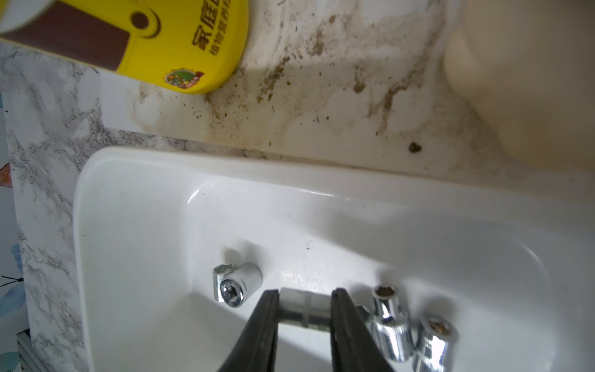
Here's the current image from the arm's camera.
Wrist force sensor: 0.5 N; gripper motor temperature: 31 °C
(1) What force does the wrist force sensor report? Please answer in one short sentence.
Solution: The wrist force sensor reports 0.5 N.
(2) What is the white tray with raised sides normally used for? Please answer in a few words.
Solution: Holding or storing small items
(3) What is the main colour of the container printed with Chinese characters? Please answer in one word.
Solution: Yellow
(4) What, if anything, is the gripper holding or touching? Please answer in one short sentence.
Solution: The gripper is holding a shiny, silver-coloured metal piece.
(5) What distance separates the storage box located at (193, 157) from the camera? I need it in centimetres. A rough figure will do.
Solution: 7 centimetres
